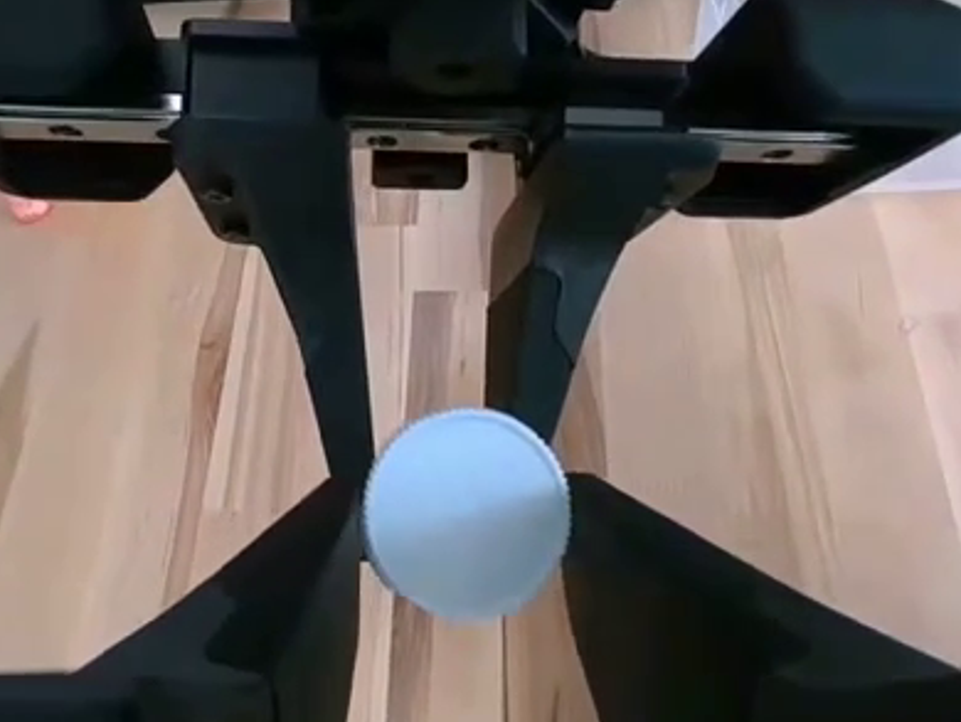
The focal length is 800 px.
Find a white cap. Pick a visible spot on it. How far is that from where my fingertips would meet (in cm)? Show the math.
Where the fingertips would meet: at (472, 503), depth ~ 10.9 cm
White cap: at (464, 494), depth ~ 9.6 cm
Forward = object depth - fingertip depth = 9.6 - 10.9 = -1.3 cm
Right of the fingertips ~ -0.2 cm
Down from the fingertips ~ -0.3 cm
Total distance = sqrt(forward**2 + right**2 + down**2) = sqrt((-1.3)**2 + (-0.2)**2 + (-0.3)**2) = 1.3 cm
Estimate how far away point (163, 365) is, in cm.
37.9
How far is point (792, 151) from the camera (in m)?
0.15
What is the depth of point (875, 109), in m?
0.13
